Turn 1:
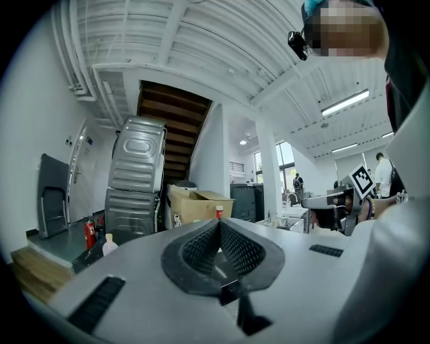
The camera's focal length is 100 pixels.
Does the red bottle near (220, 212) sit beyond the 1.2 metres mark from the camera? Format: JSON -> {"estimate": false}
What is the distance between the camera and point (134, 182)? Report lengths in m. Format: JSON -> {"estimate_m": 0.83}
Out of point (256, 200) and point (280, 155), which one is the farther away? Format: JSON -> {"estimate": "point (280, 155)"}
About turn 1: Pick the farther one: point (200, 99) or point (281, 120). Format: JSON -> {"estimate": "point (281, 120)"}
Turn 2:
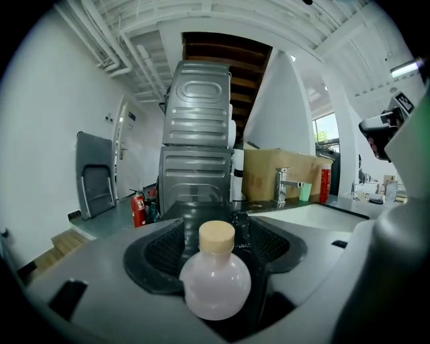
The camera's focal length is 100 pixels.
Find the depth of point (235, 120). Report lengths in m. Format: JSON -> {"estimate_m": 2.00}
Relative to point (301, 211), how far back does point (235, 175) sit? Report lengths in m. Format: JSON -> {"estimate_m": 1.00}
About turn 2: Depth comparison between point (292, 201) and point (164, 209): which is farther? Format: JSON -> {"estimate": "point (164, 209)"}
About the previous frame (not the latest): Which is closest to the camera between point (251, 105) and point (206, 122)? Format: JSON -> {"estimate": "point (251, 105)"}
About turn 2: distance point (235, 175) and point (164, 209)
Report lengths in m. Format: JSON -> {"estimate_m": 0.98}
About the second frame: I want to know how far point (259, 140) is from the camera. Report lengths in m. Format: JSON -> {"estimate_m": 1.76}
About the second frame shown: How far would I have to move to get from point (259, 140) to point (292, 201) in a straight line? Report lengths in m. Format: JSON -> {"estimate_m": 1.56}
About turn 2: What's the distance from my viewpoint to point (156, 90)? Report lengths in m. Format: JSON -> {"estimate_m": 1.61}
